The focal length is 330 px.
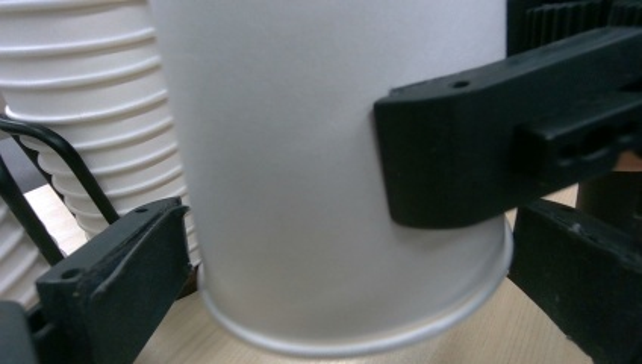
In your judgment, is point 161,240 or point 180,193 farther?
point 180,193

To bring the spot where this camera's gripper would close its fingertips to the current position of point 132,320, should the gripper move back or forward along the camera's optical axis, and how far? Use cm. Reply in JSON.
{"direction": "back", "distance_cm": 4.8}

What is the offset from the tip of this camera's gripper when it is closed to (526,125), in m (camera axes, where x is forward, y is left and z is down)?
(-0.074, -0.015, -0.014)

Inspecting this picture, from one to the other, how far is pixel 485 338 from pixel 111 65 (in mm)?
240

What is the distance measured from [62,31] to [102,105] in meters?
0.033

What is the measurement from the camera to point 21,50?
5.38 inches

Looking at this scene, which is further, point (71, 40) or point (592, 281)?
point (71, 40)

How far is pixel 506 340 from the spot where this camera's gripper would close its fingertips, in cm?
14.2

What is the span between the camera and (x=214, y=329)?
0.652 ft

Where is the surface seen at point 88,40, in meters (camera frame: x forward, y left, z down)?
(0.142, 0.101, -0.062)

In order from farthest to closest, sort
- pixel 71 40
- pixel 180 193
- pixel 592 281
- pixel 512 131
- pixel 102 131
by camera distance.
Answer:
pixel 180 193 → pixel 102 131 → pixel 71 40 → pixel 592 281 → pixel 512 131

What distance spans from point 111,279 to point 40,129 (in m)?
0.133

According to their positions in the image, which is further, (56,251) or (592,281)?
(56,251)

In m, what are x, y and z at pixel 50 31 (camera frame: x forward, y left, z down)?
(0.135, 0.112, -0.063)

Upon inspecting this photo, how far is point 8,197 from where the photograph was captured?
0.452 ft

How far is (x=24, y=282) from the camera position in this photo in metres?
0.147

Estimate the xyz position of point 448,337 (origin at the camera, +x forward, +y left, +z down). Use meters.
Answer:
(0.186, -0.073, 0.088)

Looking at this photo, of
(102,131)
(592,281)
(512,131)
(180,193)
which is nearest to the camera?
(512,131)

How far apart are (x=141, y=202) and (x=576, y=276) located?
194mm

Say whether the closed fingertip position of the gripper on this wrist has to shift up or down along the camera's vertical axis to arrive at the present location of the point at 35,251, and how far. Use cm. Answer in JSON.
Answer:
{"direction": "down", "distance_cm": 2.5}

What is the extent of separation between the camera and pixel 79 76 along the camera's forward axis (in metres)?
0.145

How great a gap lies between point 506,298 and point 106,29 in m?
0.262

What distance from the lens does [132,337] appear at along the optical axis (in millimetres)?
66

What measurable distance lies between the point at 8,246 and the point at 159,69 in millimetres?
105

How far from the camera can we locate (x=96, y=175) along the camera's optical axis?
16.7 centimetres

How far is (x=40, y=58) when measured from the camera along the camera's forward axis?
0.139m

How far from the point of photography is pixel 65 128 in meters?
0.154
